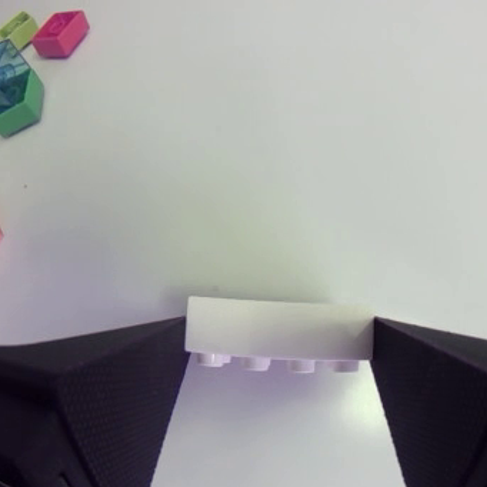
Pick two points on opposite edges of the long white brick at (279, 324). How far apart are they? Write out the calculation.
Physical size ≈ 2.0 cm
Opposite edges: (278, 360), (281, 302)
Size in the image = √((281 − 278)² + (360 − 302)²) = 58 px
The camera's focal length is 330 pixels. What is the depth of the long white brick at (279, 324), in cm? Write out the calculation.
Distance from the camera = focal length × physical size / size in the image = 330 × 2.0 / 58 = 11.4 cm
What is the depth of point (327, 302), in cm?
14.1
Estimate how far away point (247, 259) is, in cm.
14.2
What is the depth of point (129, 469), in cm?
6.0
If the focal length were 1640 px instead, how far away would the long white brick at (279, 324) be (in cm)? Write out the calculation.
Distance from the camera = focal length × physical size / size in the image = 1640 × 2.0 / 58 = 56.6 cm
